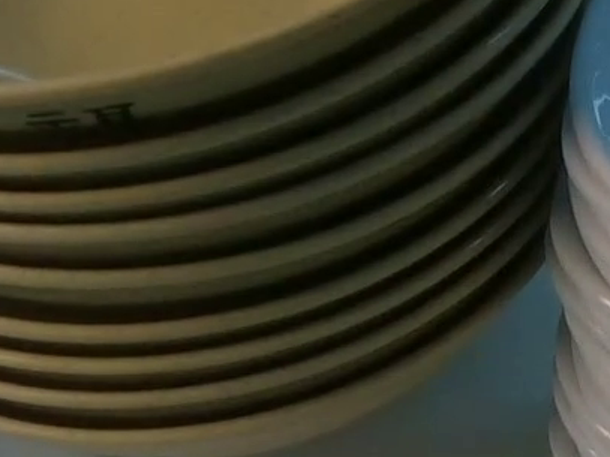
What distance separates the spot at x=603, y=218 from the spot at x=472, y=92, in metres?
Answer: About 0.037 m.
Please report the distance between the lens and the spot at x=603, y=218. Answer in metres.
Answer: About 0.270 m.
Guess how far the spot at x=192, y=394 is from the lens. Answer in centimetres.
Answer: About 30.3 cm.
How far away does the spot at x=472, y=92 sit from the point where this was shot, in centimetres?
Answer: About 27.9 cm.
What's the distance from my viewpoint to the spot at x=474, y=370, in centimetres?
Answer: About 41.9 cm.
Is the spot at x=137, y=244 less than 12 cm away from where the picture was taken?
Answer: No.
